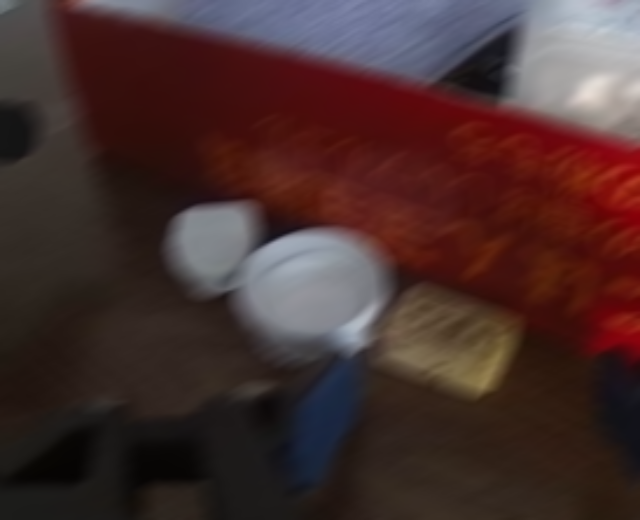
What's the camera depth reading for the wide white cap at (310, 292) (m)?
0.18 m
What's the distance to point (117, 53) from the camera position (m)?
0.22 m
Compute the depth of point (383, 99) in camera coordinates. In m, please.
0.16 m
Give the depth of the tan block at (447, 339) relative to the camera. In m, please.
0.17 m
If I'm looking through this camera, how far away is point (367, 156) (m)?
0.17 m
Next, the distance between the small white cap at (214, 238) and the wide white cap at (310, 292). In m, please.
0.04 m
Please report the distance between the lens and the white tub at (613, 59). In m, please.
0.14 m
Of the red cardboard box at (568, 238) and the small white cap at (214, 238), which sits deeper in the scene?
the small white cap
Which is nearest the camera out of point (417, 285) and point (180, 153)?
point (417, 285)
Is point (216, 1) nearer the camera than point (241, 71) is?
no
